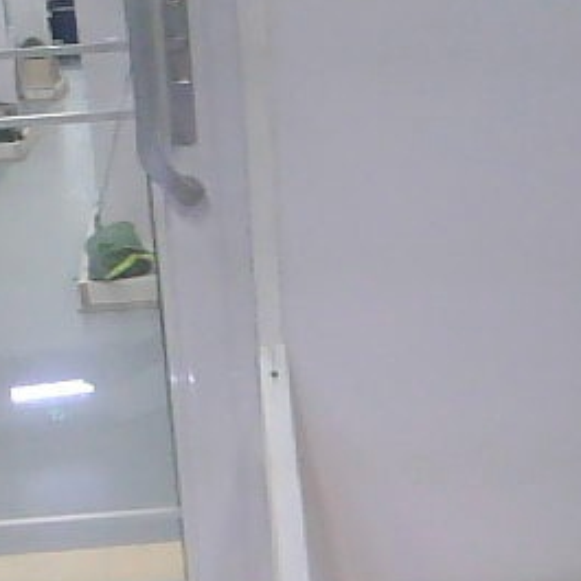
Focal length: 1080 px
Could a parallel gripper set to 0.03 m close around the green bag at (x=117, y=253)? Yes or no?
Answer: No.
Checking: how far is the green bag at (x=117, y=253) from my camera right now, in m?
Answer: 1.223 m.
